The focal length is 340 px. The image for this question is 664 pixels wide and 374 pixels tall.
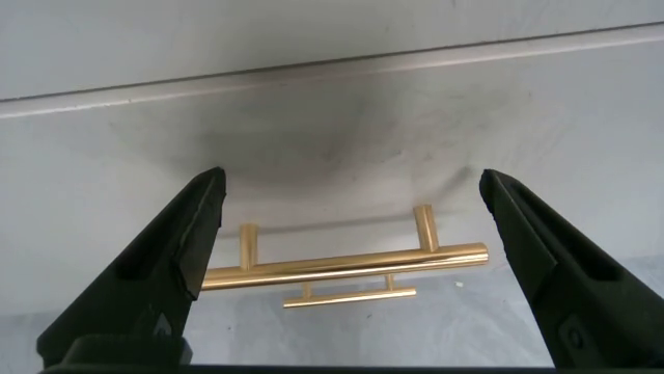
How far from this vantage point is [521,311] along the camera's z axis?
0.57 meters

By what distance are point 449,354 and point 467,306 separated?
0.09 metres

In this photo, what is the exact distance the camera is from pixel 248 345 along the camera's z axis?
0.61 metres

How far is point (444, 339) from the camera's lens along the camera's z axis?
57.4 cm

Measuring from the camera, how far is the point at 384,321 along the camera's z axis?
59.8 centimetres

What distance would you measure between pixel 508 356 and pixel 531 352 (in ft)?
0.12

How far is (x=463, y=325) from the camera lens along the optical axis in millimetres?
578

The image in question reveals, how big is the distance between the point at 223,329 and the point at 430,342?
0.37 m

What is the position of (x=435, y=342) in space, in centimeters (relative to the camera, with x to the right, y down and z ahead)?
(17.9, 26.4, 57.3)

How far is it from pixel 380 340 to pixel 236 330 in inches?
10.27

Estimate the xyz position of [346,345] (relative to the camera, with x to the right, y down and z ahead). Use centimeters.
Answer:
(2.8, 27.7, 59.2)

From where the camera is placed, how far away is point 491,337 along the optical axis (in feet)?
1.85

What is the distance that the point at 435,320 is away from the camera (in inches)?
23.13

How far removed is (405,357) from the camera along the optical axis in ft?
1.86
